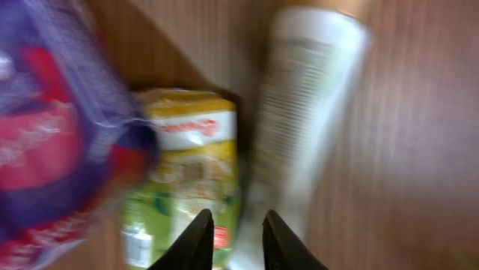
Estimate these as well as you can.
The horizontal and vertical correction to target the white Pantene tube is 5.6 centimetres to the right and 6.3 centimetres up.
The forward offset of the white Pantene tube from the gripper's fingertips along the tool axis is 10.7 centimetres.
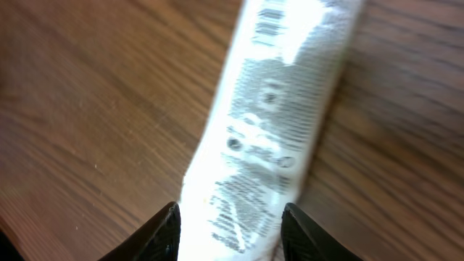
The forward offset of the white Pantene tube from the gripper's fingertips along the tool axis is 3.2 centimetres.
